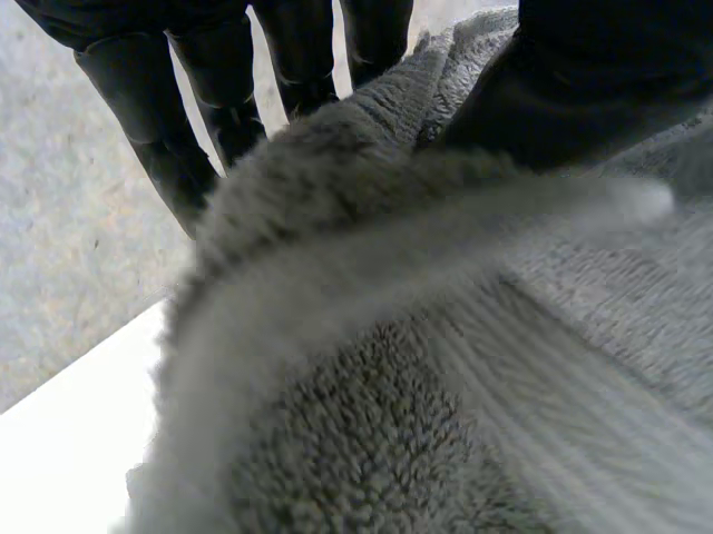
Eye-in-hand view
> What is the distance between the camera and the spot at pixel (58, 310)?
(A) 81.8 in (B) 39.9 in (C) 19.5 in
(C) 19.5 in
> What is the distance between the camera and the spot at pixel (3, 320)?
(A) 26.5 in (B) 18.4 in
(B) 18.4 in
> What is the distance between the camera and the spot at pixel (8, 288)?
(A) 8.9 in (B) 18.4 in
(B) 18.4 in
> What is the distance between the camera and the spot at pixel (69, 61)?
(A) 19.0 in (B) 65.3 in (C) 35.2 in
(A) 19.0 in
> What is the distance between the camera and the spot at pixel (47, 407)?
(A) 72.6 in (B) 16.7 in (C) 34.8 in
(B) 16.7 in
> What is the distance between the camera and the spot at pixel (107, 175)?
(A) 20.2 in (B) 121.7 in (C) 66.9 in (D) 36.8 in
(A) 20.2 in
